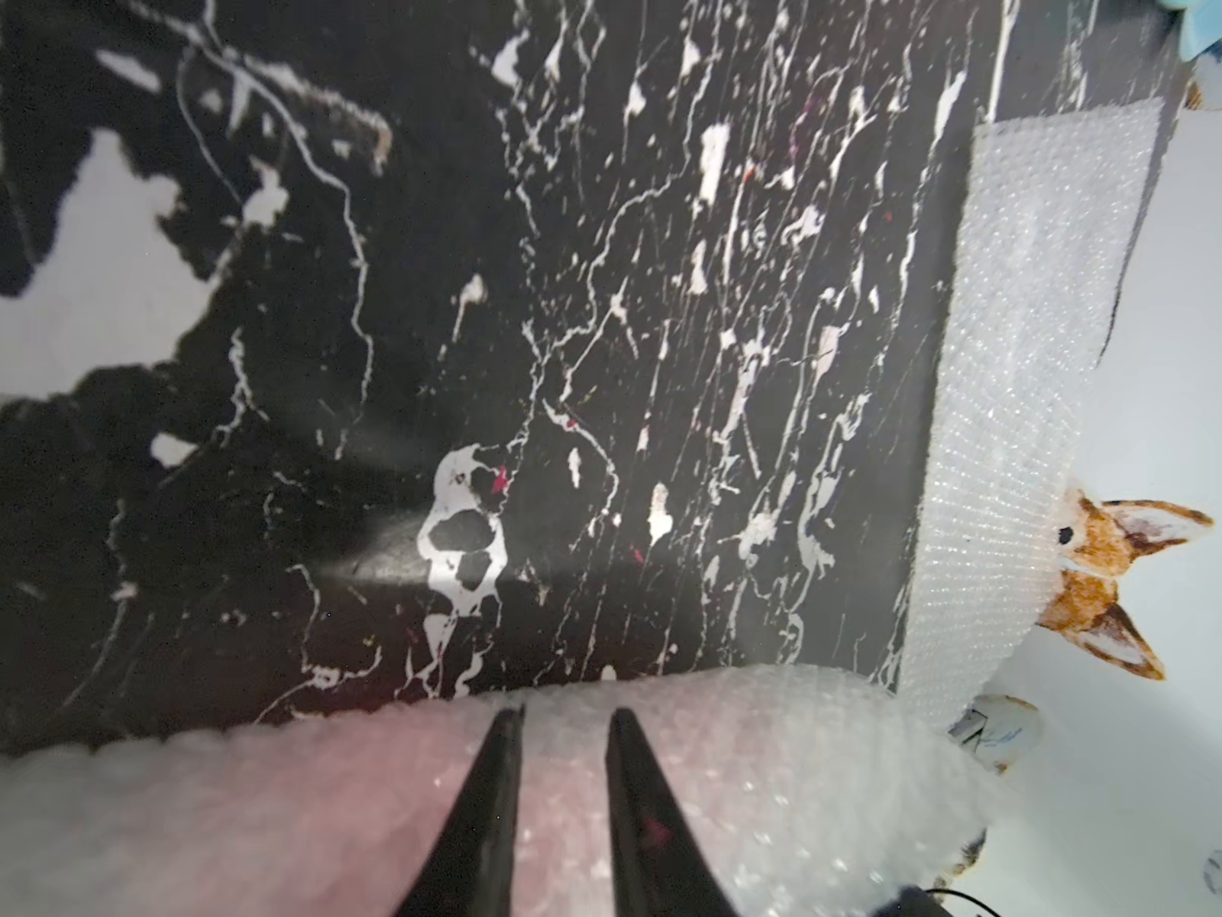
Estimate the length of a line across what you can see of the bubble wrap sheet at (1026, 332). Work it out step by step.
Actual size ≈ 40.6 cm
Edge pixels: (951, 722), (1069, 115)
Apparent size = √((1069 - 951)² + (722 - 115)²) = 618 px
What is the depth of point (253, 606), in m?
0.10
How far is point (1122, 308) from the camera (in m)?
0.50
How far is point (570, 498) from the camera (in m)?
0.14
